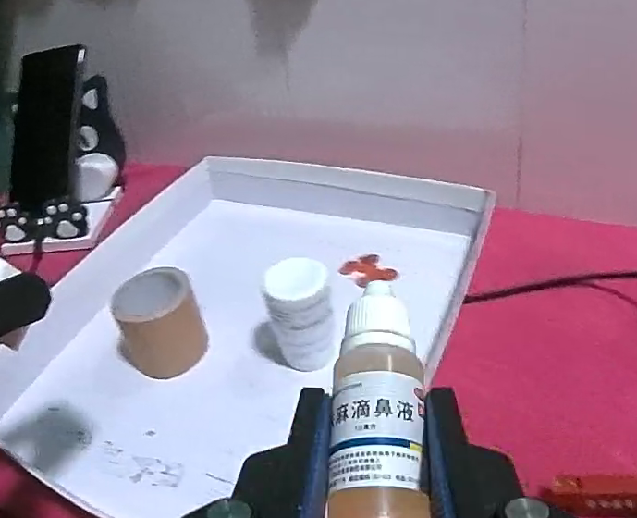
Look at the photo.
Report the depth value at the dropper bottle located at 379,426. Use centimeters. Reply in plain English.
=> The camera is separated from the dropper bottle located at 379,426 by 10.4 centimeters.
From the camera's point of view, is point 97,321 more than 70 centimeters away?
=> No
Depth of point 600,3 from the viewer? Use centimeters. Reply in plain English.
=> The distance between the lens and point 600,3 is 33.1 centimeters.
